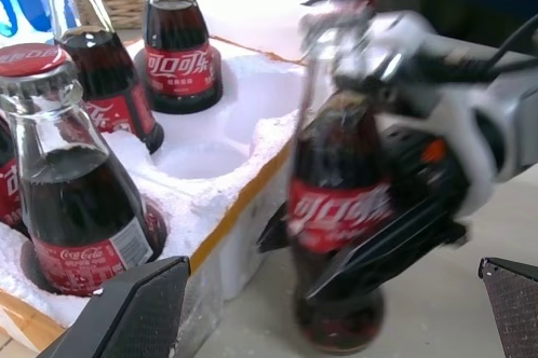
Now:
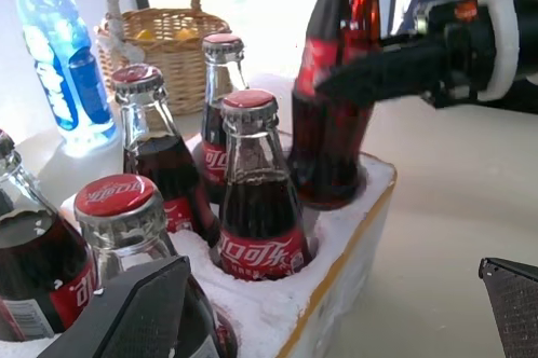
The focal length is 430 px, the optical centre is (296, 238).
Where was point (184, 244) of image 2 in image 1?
[120, 143]
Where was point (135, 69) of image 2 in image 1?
out of view
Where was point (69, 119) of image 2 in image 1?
[7, 23]
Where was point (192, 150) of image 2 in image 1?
[134, 55]
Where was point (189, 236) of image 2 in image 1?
[126, 136]
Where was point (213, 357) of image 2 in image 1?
[140, 240]
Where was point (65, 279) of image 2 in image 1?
out of view
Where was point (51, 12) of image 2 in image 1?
out of view
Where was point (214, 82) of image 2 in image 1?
out of view
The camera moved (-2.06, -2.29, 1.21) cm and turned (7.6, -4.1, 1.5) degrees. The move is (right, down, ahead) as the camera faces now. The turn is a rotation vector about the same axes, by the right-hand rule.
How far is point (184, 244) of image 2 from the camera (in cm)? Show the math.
Match in image 1: (120, 143)
Lens distortion: small
Corrected for the turn = (120, 143) rotated by (-7.6, 4.1, -1.5) degrees = (156, 207)
Disparity in y = 207 - 244 = -37 px
Pixels from centre = 207 - 238 = -31 px
Depth = (focal length * move down - pixels from centre * move ahead) / disparity = (430 * (-2.29) - (-31) * 1.21) / (-37) = (-984.7 - (-37.51)) / (-37) = -947.19 / (-37) = 25.6 cm
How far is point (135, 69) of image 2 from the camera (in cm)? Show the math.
Match in image 1: out of view, so can't triangulate
Depth: about 23.8 cm
